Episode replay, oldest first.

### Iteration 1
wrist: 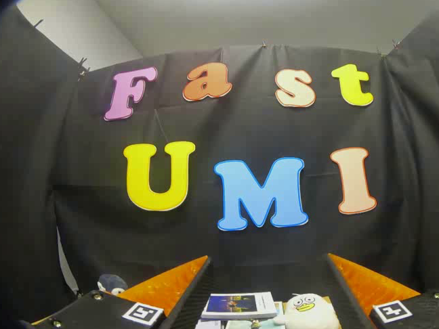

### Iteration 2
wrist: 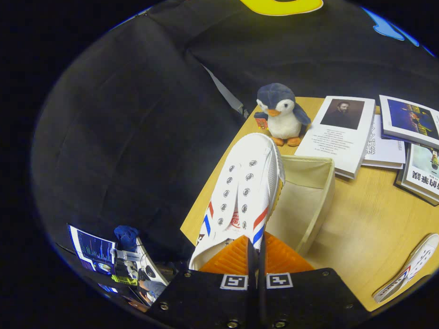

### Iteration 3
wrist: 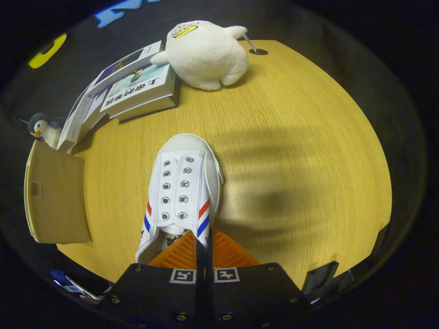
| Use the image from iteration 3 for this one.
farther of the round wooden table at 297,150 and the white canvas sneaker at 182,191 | The round wooden table. |
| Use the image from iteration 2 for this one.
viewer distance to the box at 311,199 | 320 mm. |
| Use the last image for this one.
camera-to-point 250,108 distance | 238 mm. |
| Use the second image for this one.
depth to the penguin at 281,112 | 352 mm. |
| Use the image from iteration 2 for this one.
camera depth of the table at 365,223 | 204 mm. |
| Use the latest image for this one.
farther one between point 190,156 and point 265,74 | Point 265,74. |
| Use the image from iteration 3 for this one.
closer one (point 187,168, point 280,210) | Point 187,168. |
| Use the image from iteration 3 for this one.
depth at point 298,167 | 201 mm. |
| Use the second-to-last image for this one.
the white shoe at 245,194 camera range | 141 mm. |
